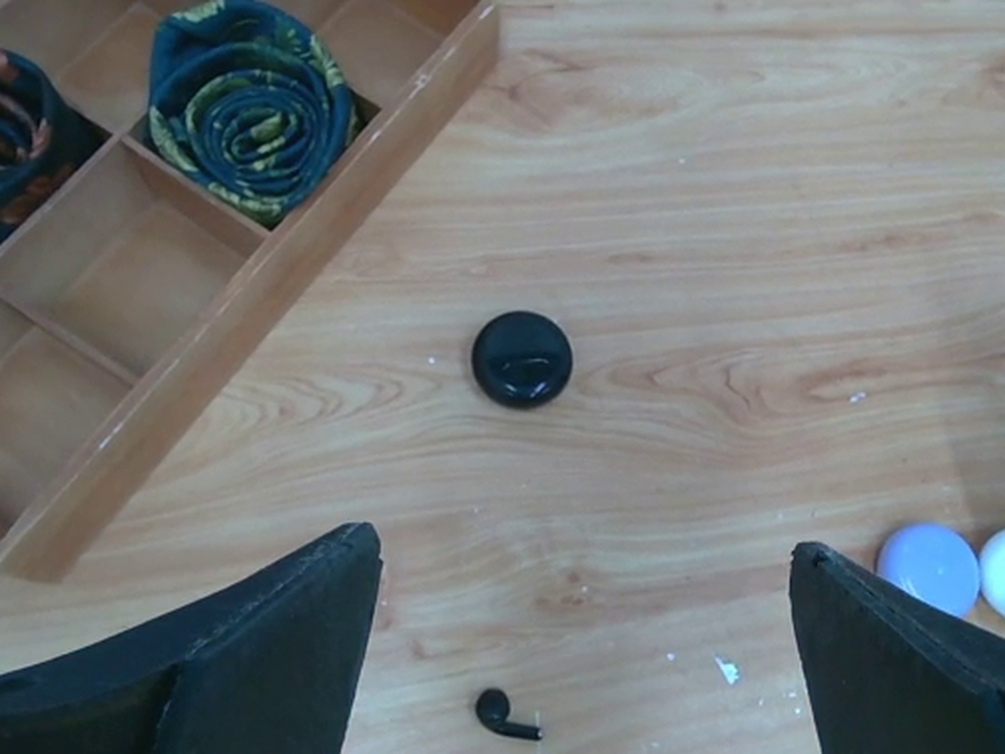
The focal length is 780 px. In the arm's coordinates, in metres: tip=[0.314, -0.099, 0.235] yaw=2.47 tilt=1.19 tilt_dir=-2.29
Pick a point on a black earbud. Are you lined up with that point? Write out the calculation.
Black earbud: at (493, 707)
Going straight down, the gripper lands at: (524, 641)
Offset right in the image ≈ -0.012 m
Offset up in the image ≈ -0.030 m
Image right, in the arm's axes = (cos(yaw), sin(yaw)) = (cos(2.47), sin(2.47)) = (-0.783, 0.622)
Image up, in the arm's axes = (-sin(yaw), cos(yaw)) = (-0.622, -0.783)
Move = offset right × image right + offset up × image up = -0.012 × (-0.783, 0.622) + (-0.030) × (-0.622, -0.783) = (0.028, 0.016) m
Target = tip + move = (0.314, -0.099) + (0.028, 0.016) = (0.342, -0.083) m
Length of the move = √(0.028² + 0.016²) = 0.032 m
Lined up (within 0.02 m)? 0.032 ≥ 0.02, so no
